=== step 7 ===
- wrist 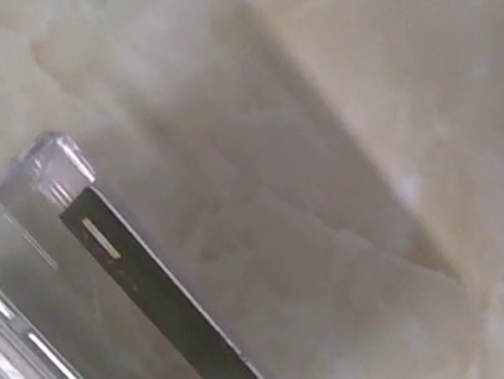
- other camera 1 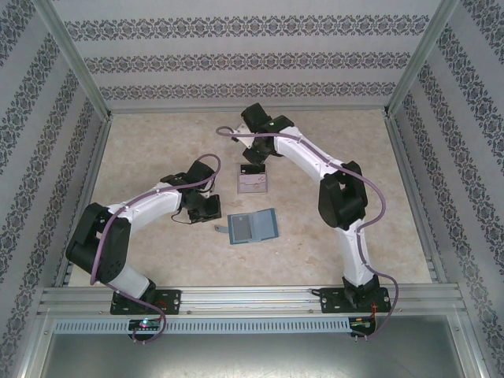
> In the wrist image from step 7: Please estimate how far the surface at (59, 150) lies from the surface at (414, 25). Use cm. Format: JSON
{"result_cm": 10.9}
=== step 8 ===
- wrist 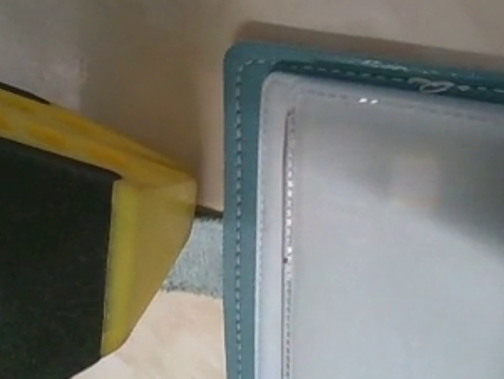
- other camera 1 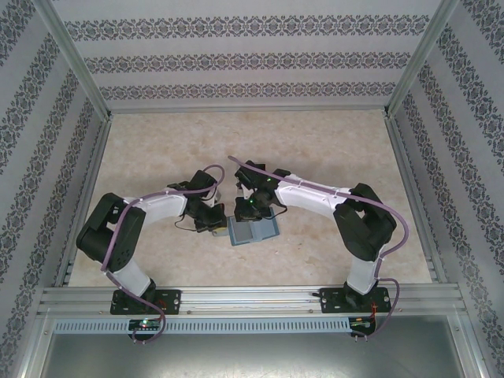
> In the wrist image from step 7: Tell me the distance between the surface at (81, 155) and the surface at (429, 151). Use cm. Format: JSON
{"result_cm": 10.2}
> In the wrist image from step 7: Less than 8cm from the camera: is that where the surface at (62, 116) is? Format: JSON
{"result": false}
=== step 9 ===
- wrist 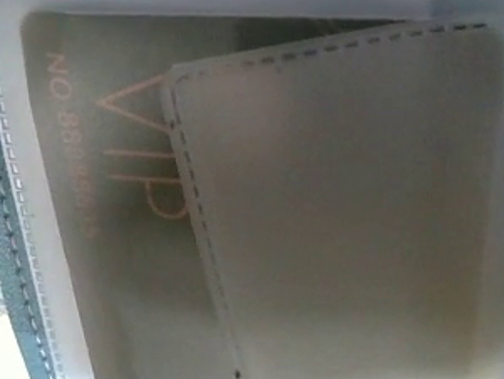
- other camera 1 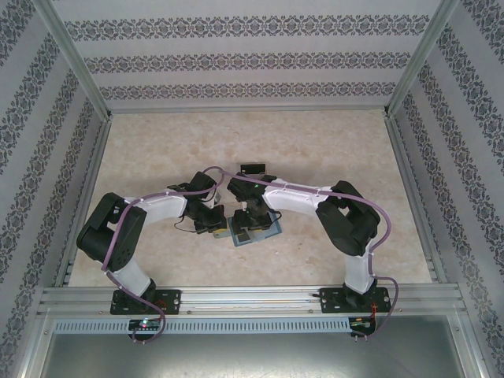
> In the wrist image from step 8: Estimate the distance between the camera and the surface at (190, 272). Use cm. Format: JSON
{"result_cm": 16.8}
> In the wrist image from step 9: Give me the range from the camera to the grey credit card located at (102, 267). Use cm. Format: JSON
{"result_cm": 9.9}
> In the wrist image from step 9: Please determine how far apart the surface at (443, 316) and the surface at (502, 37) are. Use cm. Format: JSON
{"result_cm": 3.7}
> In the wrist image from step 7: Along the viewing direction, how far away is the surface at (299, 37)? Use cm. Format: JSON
{"result_cm": 19.1}
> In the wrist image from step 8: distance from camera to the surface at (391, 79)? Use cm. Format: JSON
{"result_cm": 12.4}
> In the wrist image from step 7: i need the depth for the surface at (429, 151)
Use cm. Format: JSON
{"result_cm": 19.8}
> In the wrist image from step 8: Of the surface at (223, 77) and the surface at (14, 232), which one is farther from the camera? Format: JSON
{"result": "surface at (223, 77)"}
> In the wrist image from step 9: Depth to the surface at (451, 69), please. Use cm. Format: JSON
{"result_cm": 7.0}
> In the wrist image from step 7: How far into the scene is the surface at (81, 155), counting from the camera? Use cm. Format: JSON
{"result_cm": 18.9}
